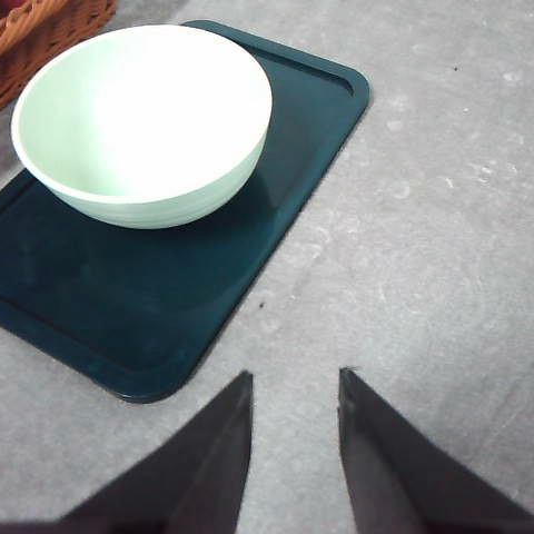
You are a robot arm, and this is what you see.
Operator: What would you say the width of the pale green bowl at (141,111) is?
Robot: I'd put it at 12.6 cm.
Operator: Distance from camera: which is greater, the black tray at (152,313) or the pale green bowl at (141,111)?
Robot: The pale green bowl is further away.
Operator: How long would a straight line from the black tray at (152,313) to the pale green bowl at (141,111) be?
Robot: Roughly 13.1 cm.
